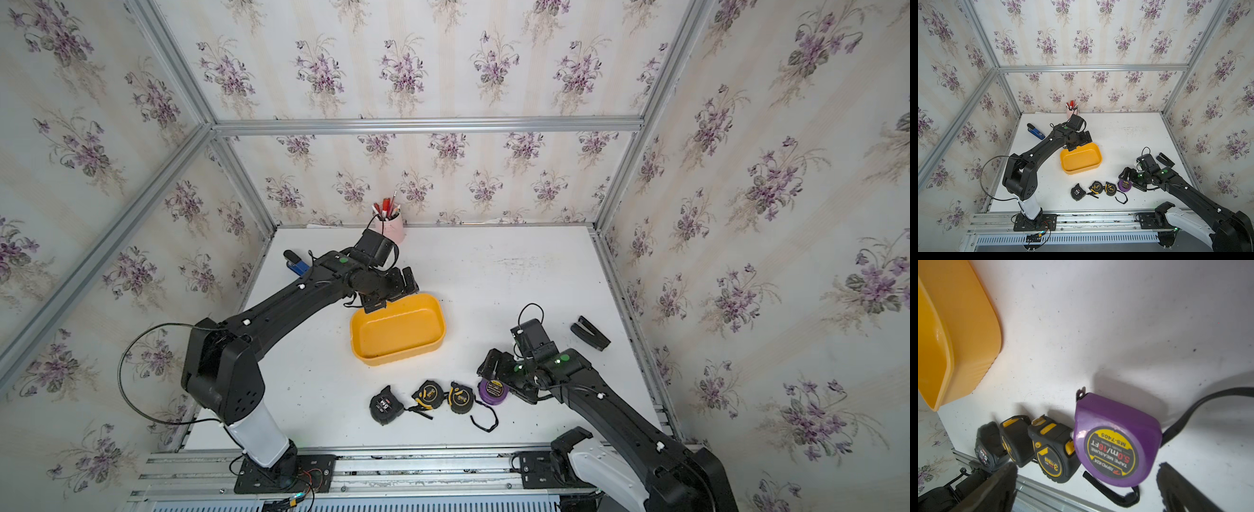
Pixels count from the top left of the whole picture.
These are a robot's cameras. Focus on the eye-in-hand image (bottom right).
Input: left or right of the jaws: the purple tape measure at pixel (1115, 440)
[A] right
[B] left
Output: A
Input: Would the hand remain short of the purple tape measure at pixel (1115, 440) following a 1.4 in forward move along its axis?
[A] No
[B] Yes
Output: A
